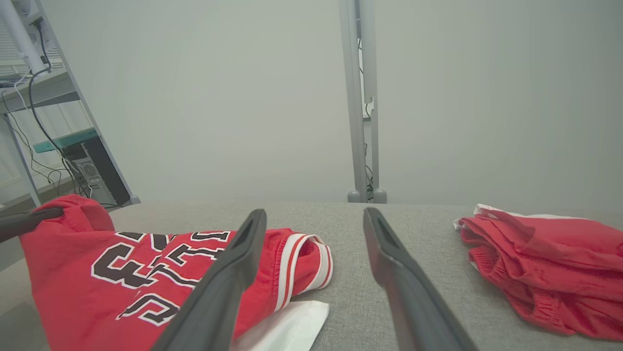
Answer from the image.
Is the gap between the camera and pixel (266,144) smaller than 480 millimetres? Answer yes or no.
no

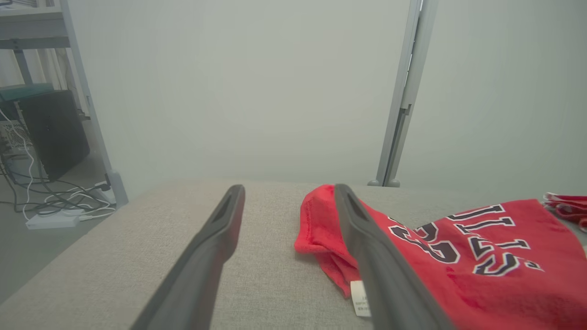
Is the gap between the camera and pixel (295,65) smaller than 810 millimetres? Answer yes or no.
yes

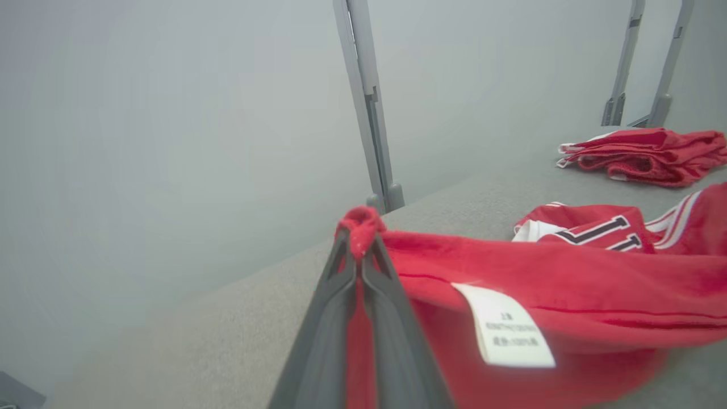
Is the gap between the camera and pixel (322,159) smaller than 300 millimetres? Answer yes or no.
no

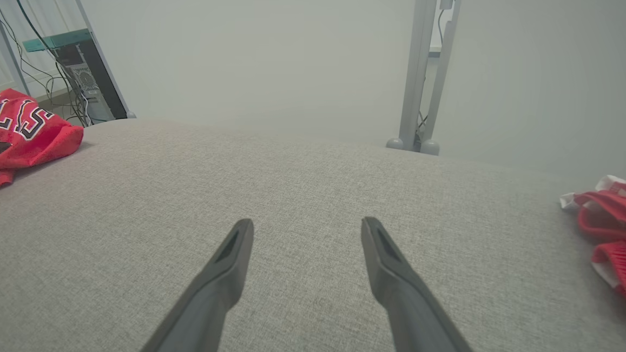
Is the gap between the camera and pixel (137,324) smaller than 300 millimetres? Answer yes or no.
yes

